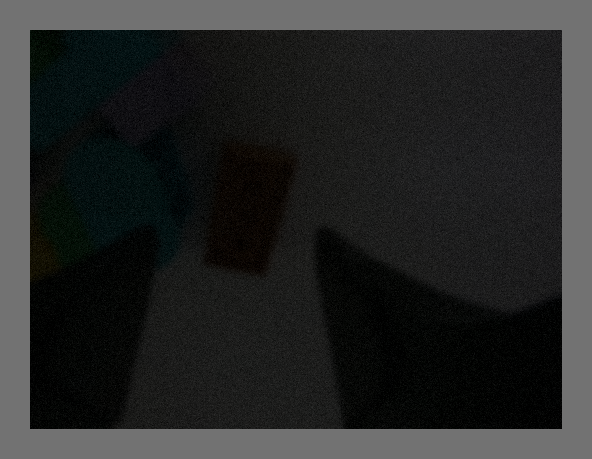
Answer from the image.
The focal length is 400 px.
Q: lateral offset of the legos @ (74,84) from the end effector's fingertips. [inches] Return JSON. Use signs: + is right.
{"right_in": -2}
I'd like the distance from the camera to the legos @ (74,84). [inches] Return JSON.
{"answer_in": 5}
